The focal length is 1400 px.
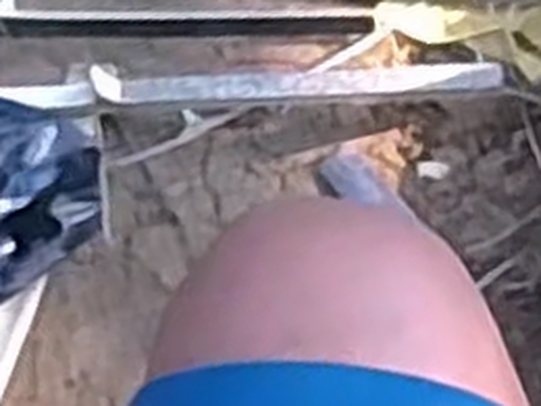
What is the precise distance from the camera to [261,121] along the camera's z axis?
1.090 m

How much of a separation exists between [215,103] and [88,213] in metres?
0.151

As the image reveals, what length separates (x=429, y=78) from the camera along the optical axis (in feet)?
3.425

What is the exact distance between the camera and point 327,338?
1.492 ft

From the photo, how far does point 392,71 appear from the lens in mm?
1059

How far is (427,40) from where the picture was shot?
1.116 metres

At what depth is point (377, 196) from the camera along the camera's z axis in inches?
41.15

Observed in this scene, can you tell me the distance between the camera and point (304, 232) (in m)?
0.481

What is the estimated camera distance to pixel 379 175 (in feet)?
3.460

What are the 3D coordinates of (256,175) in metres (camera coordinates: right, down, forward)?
(-0.010, -0.021, 1.073)

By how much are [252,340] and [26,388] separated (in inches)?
22.92

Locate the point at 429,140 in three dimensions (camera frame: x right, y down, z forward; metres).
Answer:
(0.122, -0.048, 1.068)

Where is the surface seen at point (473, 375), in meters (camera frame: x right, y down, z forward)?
(0.068, 0.058, 0.466)

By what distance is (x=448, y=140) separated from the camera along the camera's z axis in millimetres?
1068
